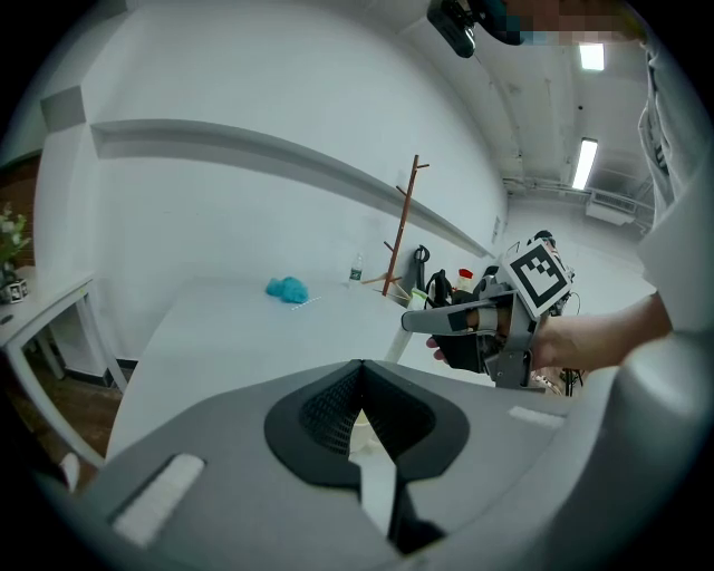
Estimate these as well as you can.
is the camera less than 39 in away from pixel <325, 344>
Yes
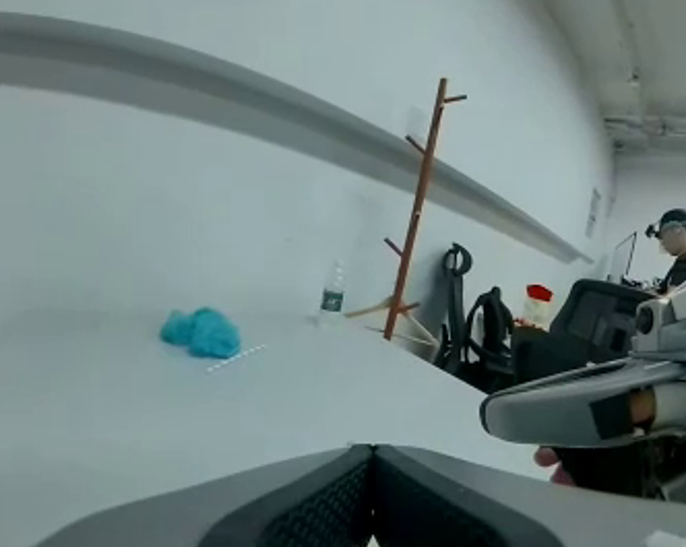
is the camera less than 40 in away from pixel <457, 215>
No
